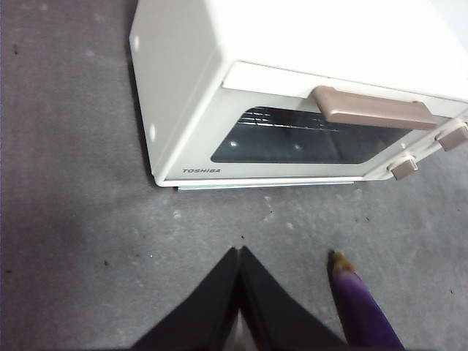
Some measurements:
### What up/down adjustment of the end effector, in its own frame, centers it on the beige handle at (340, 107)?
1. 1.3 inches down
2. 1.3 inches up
2

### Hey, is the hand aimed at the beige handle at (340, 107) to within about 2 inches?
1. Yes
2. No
2

